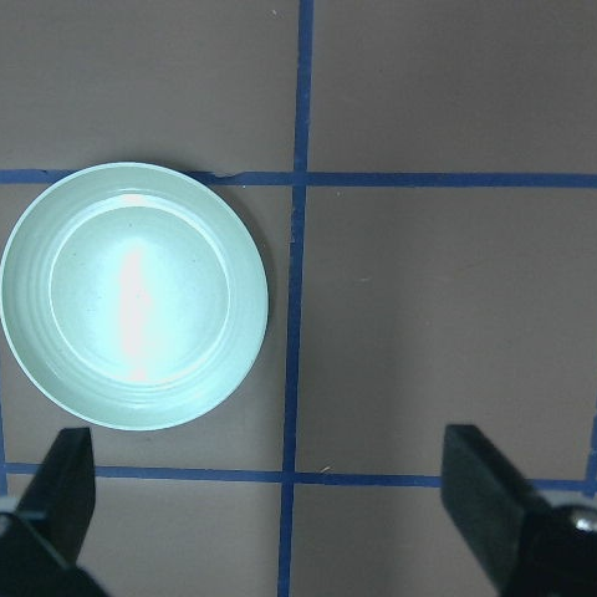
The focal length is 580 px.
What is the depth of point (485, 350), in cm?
43.6
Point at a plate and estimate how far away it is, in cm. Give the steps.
Position in the image: (133, 285)
Edge pixels: (133, 163), (133, 429)
Size in pixels = 429 − 163 = 266 px
True size ≈ 19.7 cm
Distance = focal length × true size ÷ size in pixels = 580 × 19.7 ÷ 266 = 43.0 cm
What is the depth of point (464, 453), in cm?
13.2
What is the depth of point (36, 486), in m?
0.115
